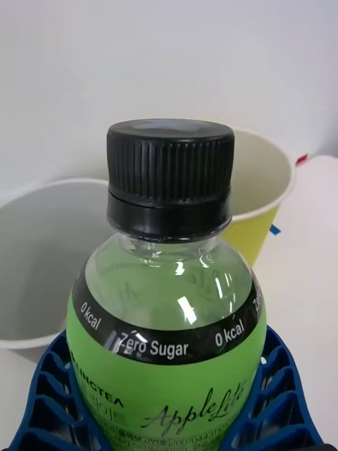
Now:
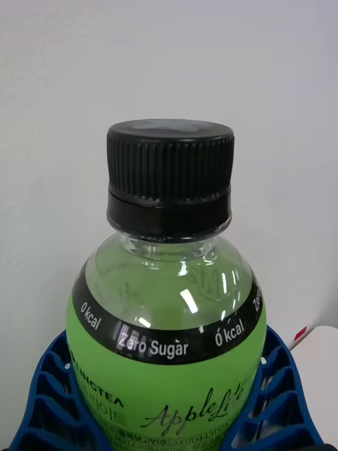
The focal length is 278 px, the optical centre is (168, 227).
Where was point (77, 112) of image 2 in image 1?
out of view
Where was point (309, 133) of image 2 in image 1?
out of view
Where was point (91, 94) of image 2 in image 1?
out of view
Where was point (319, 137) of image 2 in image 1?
out of view
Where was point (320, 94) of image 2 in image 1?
out of view
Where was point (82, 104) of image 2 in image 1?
out of view
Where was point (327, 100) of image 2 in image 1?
out of view
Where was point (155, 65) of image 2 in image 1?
out of view
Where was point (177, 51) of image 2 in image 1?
out of view
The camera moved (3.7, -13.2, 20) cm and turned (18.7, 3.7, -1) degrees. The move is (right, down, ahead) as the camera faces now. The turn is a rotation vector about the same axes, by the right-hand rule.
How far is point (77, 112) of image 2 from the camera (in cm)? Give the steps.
Same point in image 1: out of view, so can't triangulate
Depth by eye ≈ 17.5 cm
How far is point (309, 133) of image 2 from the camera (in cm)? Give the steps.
Same point in image 1: out of view, so can't triangulate
Depth by eye ≈ 32.8 cm
